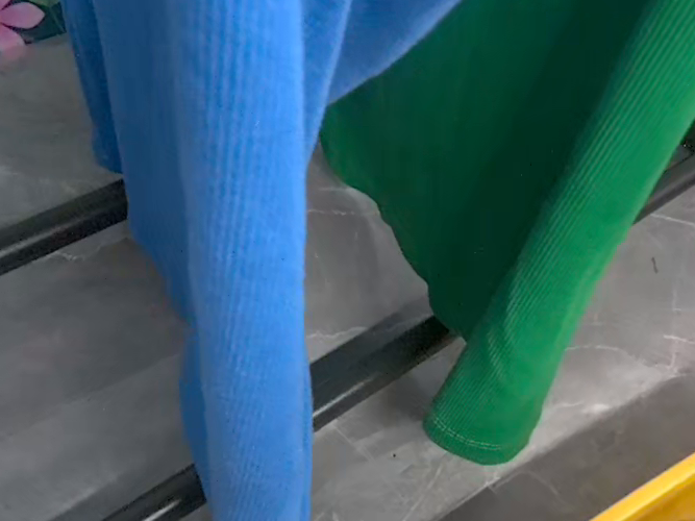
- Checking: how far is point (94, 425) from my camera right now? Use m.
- 0.371 m
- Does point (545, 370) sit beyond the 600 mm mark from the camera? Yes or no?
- no
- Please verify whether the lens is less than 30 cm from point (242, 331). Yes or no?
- yes
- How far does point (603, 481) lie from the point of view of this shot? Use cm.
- 37.5 cm
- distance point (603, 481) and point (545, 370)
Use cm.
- 14.7 cm
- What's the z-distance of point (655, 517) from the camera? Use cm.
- 33.4 cm
